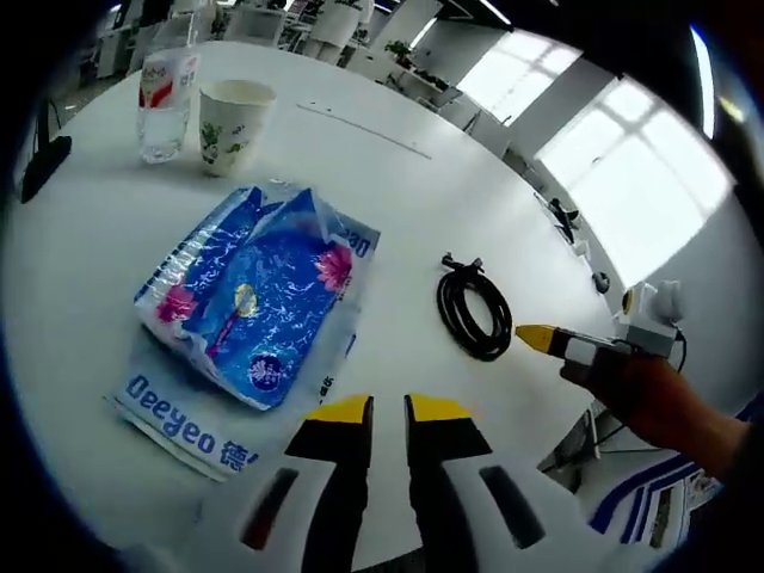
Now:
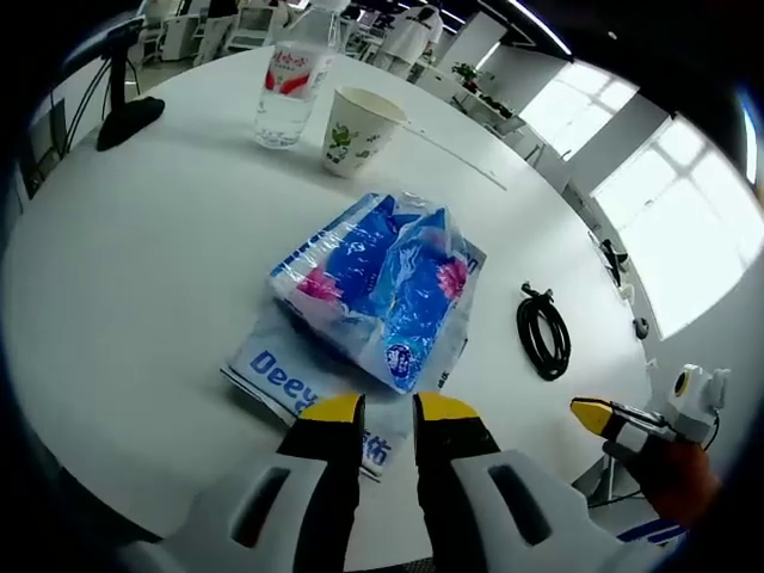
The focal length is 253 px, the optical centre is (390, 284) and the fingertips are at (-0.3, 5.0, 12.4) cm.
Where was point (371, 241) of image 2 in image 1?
[233, 242]
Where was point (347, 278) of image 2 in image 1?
[206, 288]
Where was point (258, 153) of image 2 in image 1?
[144, 170]
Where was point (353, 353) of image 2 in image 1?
[204, 372]
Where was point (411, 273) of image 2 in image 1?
[277, 270]
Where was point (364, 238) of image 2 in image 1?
[227, 239]
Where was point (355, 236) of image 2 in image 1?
[215, 241]
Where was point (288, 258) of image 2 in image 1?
[150, 278]
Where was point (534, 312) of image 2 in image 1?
[458, 287]
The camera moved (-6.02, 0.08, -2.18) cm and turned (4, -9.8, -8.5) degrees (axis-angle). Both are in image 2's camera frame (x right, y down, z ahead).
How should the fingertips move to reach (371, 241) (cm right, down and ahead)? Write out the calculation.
In image 1: (233, 242)
Lens distortion: too large to triangulate
Depth: about 17.8 cm
Right of the camera = (x - centre x) * depth / focal length = (371 - 390) * 17.8 / 253 = -1.3 cm
Down from the camera = (y - centre y) * depth / focal length = (241 - 284) * 17.8 / 253 = -3.0 cm
From the fingertips = (right, down, depth) - fingertips = (-1.3, -3.0, 17.8) - (-0.3, 5.0, 12.4) = (-1.0, -8.0, 5.4) cm
Between the fingers? no
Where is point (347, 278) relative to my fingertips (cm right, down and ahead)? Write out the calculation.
In image 1: (206, 288)
Lens distortion: too large to triangulate
Depth: about 15.6 cm
Right of the camera = (x - centre x) * depth / focal length = (347 - 390) * 15.6 / 253 = -2.7 cm
Down from the camera = (y - centre y) * depth / focal length = (278 - 284) * 15.6 / 253 = -0.4 cm
From the fingertips = (right, down, depth) - fingertips = (-2.7, -0.4, 15.6) - (-0.3, 5.0, 12.4) = (-2.4, -5.4, 3.2) cm
Between the fingers? no
